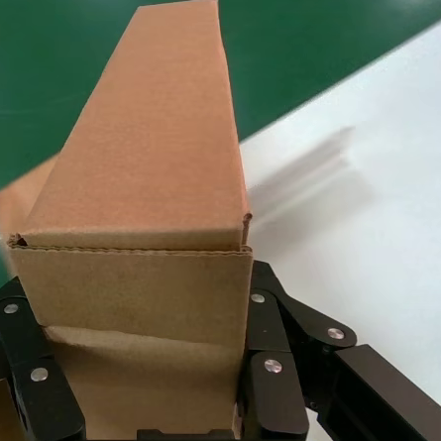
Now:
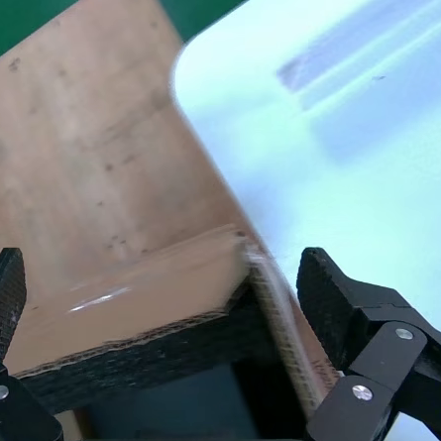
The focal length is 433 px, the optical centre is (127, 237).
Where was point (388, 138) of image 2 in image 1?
[302, 245]
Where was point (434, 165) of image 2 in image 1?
[330, 264]
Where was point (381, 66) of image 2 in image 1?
[300, 201]
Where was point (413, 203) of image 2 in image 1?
[316, 286]
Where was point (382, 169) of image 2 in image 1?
[297, 264]
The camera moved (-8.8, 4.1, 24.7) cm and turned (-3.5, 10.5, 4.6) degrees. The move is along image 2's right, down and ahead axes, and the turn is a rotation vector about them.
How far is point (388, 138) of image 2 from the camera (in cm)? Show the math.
In image 1: (302, 245)
Lens distortion: small
Corrected for the turn = (302, 245) rotated by (3.5, -10.5, -4.6) degrees = (214, 209)
Shift in x = 214 - 388 = -174 px
Pixels from centre = 214 - 127 = 87 px
Depth = (focal length · move right - pixels from centre · move ahead) / shift = (433 · (-8.8) - 87 · 24.7) / (-174) = (-3810.4 - 2148.9) / (-174) = -5959.3 / (-174) = 34.2 cm
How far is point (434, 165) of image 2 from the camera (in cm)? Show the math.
In image 1: (330, 264)
Lens distortion: small
Corrected for the turn = (330, 264) rotated by (3.5, -10.5, -4.6) degrees = (240, 224)
Shift in x = 240 - 434 = -194 px
Pixels from centre = 240 - 127 = 113 px
Depth = (focal length · move right - pixels from centre · move ahead) / shift = (433 · (-8.8) - 113 · 24.7) / (-194) = (-3810.4 - 2791.1) / (-194) = -6601.5 / (-194) = 34.0 cm
